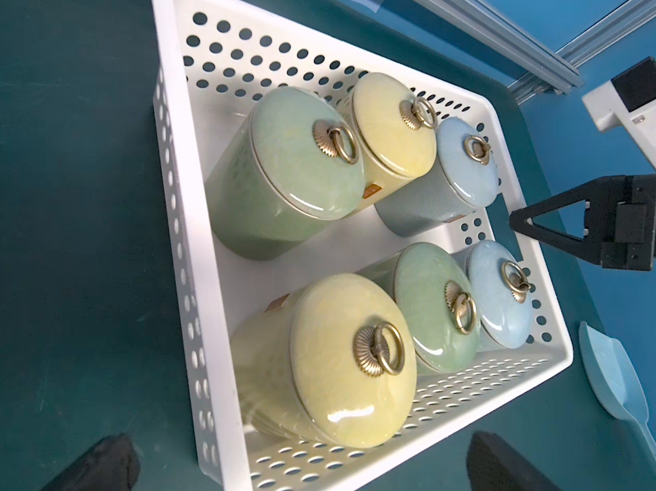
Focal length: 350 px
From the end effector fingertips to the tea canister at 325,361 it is 5cm.
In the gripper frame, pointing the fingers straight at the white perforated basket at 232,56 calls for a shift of 5cm left and 9cm up.
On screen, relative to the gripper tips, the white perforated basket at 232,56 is higher.
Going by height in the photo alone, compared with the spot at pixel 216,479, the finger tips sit higher.
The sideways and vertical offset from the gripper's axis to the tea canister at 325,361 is 1cm right and 2cm down.
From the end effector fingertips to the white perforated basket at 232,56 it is 22cm.
